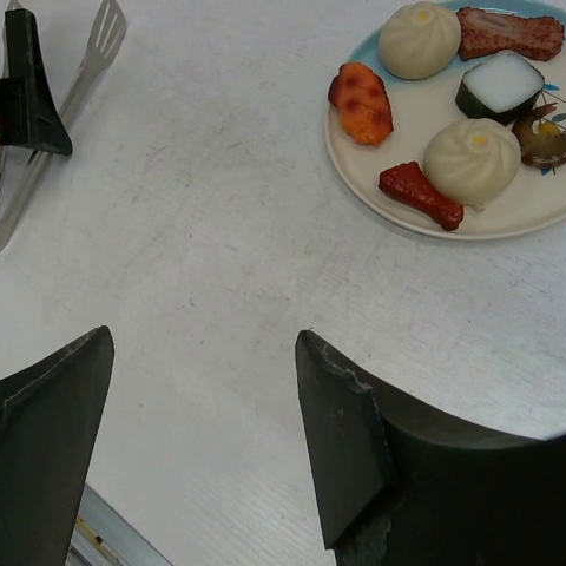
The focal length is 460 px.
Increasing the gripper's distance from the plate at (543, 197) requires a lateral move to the left.
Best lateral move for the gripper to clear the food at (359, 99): left.
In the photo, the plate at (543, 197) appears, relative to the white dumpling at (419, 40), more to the right.
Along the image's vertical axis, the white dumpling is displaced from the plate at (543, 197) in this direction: up.
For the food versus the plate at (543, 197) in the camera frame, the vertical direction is up.
